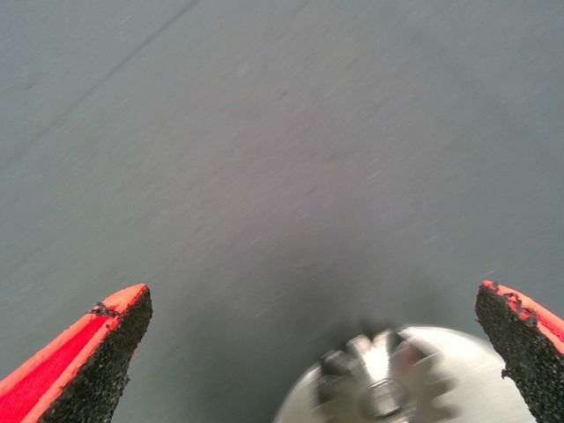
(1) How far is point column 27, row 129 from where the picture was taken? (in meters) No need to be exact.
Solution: 0.17 meters
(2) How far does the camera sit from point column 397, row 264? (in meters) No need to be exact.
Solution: 0.17 meters
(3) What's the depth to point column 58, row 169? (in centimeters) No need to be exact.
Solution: 17 centimeters
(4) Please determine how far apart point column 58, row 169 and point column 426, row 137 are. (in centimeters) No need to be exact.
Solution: 19 centimeters
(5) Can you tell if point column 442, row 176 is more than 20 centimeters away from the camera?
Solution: no
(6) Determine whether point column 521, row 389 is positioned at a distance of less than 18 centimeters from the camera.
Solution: yes
